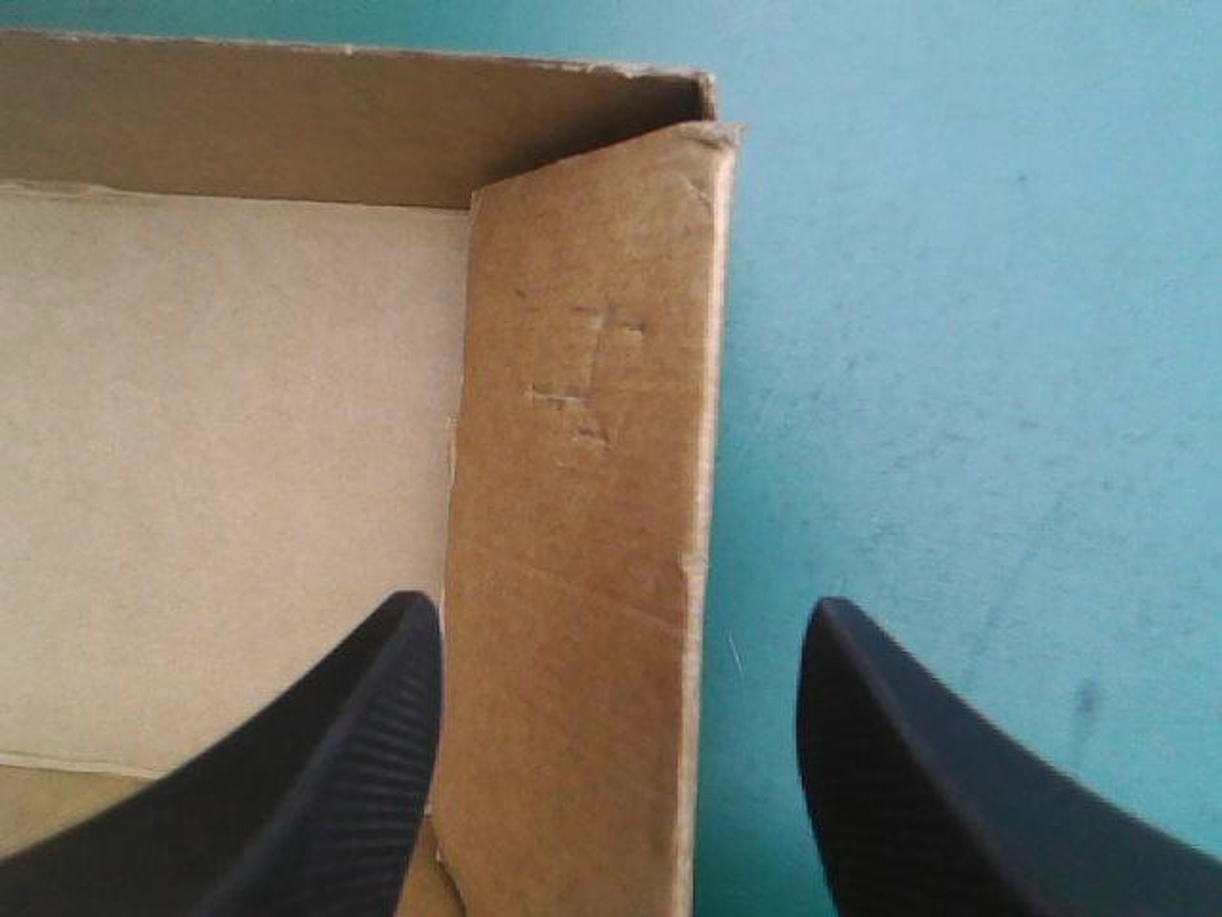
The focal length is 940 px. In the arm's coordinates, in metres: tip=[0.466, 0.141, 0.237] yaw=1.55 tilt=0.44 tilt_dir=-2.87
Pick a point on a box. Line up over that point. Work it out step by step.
Box: at (363, 319)
Going straight down, the gripper lands at: (678, 559)
Error right in the image ≈ -0.088 m
Error up in the image ≈ 0.065 m
Image right, in the arm's axes = (cos(yaw), sin(yaw)) = (cos(1.55), sin(1.55)) = (0.021, 1.000)
Image up, in the arm's axes = (-sin(yaw), cos(yaw)) = (-1.000, 0.021)
Move = error right × image right + error up × image up = -0.088 × (0.021, 1.000) + 0.065 × (-1.000, 0.021) = (-0.067, -0.087) m
Goal = tip + move = (0.466, 0.141) + (-0.067, -0.087) = (0.399, 0.054) m
Length of the move = √((-0.067)² + (-0.087)²) = 0.110 m
Already lined up (within 0.02 m)? 0.110 ≥ 0.02, so no
